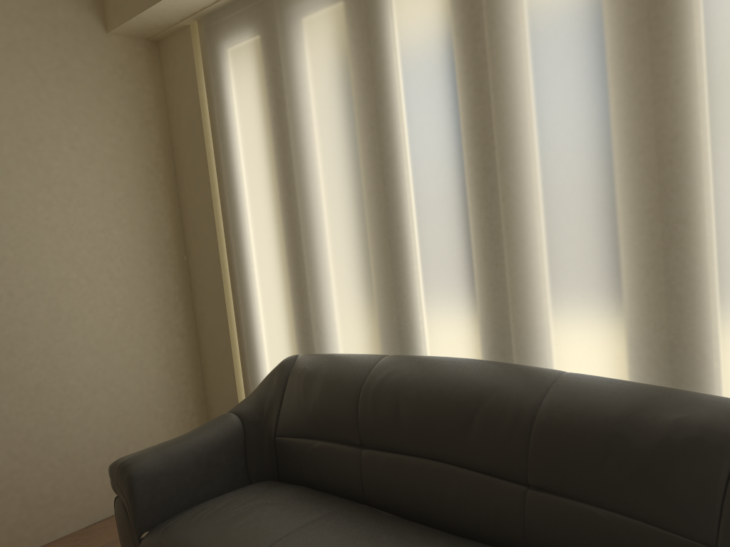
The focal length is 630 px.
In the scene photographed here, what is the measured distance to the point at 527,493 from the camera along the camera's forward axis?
73.5 inches

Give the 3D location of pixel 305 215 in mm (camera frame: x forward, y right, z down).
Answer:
(2992, -282, -275)

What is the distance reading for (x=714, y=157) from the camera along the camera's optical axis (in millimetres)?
1795

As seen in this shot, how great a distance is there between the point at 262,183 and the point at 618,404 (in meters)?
2.04

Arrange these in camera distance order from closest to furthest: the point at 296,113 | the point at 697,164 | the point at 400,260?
the point at 697,164 → the point at 400,260 → the point at 296,113

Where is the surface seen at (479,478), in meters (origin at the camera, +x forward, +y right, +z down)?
(1.97, 0.36, 0.64)

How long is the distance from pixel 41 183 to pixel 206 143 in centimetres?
86

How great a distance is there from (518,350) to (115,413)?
7.51 ft

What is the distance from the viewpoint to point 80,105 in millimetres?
3341

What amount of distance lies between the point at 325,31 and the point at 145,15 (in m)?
1.11

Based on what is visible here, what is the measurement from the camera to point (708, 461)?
1.58m

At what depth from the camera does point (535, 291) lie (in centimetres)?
223

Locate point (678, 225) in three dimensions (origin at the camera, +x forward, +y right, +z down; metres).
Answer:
(1.89, 0.93, -0.14)

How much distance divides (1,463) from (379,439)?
6.52 ft

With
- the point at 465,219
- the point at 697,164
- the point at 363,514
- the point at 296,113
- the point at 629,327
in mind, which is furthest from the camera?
the point at 296,113

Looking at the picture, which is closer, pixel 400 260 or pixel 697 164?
pixel 697 164

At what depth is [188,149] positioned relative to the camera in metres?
3.61

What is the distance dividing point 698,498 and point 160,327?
2908 mm

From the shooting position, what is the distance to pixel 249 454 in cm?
269

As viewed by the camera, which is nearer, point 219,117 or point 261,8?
point 261,8

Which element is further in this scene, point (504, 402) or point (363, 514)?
point (363, 514)

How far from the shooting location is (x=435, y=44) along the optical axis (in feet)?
7.78

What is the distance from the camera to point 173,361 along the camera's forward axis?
12.2 ft
